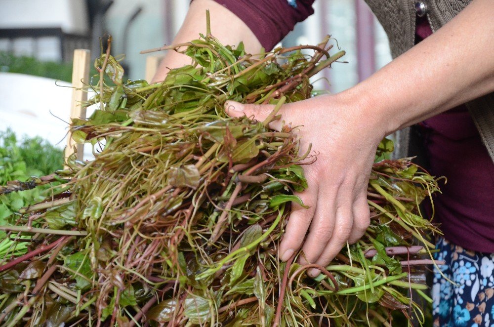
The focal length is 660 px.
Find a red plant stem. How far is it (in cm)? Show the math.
Location: (225, 214)
Endpoints: (212, 241), (240, 182)
Apparent size = √((240 - 212)² + (241 - 182)²) = 65 px
True size ≈ 5.5 cm
Depth = focal length × true size / apparent size = 660 × 5.5 / 65 = 55.8 cm
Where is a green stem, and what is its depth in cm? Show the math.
Location: (241, 250)
Endpoints: (197, 280), (282, 215)
Apparent size = √((282 - 197)² + (280 - 215)²) = 107 px
True size ≈ 9.1 cm
Depth = focal length × true size / apparent size = 660 × 9.1 / 107 = 56.1 cm
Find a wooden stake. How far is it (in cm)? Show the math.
Location: (78, 96)
Endpoints: (65, 166), (82, 49)
Apparent size = √((82 - 65)² + (166 - 49)²) = 118 px
True size ≈ 16.7 cm
Depth = focal length × true size / apparent size = 660 × 16.7 / 118 = 93.4 cm
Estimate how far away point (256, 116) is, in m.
0.603
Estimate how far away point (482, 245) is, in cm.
77.8
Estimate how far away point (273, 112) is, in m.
0.593
